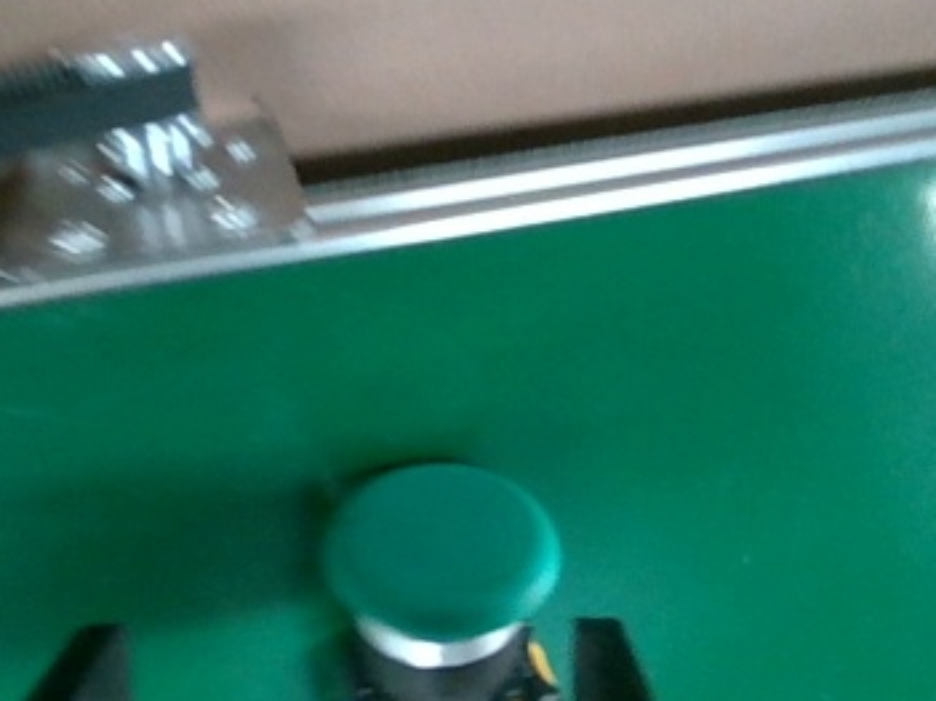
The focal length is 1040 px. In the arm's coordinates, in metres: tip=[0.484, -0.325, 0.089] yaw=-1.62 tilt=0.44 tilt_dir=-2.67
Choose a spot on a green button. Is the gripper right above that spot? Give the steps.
Green button: at (444, 550)
Where the gripper would land: (338, 600)
Offset right in the image: about 0.019 m
Offset up in the image: about 0.007 m
Image right, in the arm's axes = (cos(yaw), sin(yaw)) = (cos(-1.62), sin(-1.62)) = (-0.049, -0.999)
Image up, in the arm's axes = (-sin(yaw), cos(yaw)) = (0.999, -0.049)
Move = offset right * image right + offset up * image up = 0.019 * (-0.049, -0.999) + 0.007 * (0.999, -0.049) = (0.006, -0.019) m
Goal = tip + move = (0.484, -0.325) + (0.006, -0.019) = (0.490, -0.344) m
Length of the move = sqrt(0.006^2 + (-0.019)^2) = 0.01992 m
Lined up (within 0.02 m)? 0.01992 < 0.02, so yes
